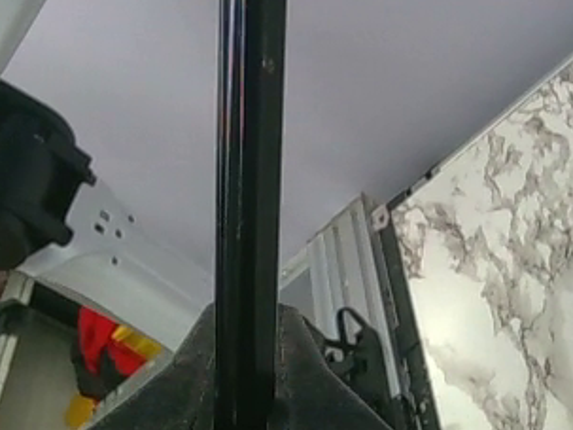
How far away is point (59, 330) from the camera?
2.908 m

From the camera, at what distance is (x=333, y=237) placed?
2.834ft

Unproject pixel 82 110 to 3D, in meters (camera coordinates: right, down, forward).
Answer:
(-0.215, -0.110, 0.783)

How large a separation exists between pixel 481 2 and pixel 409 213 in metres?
0.219

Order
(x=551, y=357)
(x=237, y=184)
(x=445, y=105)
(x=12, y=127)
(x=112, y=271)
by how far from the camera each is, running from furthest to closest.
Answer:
(x=445, y=105) > (x=551, y=357) > (x=112, y=271) > (x=12, y=127) > (x=237, y=184)

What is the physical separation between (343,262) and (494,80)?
0.822 ft

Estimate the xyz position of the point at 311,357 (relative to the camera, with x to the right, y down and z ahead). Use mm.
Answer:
(4, 21, 111)

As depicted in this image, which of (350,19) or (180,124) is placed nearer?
(350,19)

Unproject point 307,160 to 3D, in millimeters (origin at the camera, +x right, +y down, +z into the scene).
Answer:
(23, -61, 832)

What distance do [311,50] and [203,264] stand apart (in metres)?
0.313

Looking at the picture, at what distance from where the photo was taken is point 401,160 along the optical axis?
0.832 m

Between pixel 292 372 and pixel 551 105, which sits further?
pixel 551 105

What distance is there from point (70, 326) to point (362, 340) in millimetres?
2450

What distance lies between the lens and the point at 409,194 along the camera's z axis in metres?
0.809

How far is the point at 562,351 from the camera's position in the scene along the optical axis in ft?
1.751

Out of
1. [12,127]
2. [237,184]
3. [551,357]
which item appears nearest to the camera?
[237,184]

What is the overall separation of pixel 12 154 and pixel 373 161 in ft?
1.581

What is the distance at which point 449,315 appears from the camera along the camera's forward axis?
64.7cm

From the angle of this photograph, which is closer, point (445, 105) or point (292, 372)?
point (292, 372)

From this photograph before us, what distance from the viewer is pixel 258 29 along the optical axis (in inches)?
3.37

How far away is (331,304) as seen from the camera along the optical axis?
797 millimetres

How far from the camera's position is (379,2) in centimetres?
71.3

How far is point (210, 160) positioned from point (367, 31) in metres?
0.223
